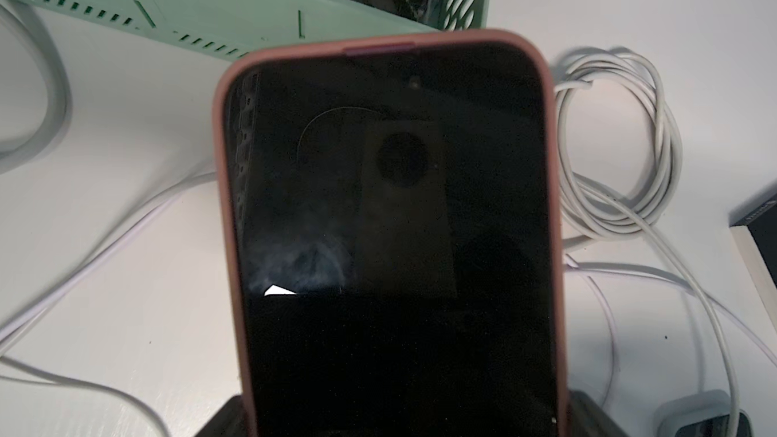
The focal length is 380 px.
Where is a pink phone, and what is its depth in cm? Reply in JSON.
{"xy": [337, 205], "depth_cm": 8.0}
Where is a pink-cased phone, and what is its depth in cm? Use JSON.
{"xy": [405, 43], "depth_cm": 7.8}
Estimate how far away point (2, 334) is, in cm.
18.7
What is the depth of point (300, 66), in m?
0.081
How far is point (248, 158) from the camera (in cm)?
8.2
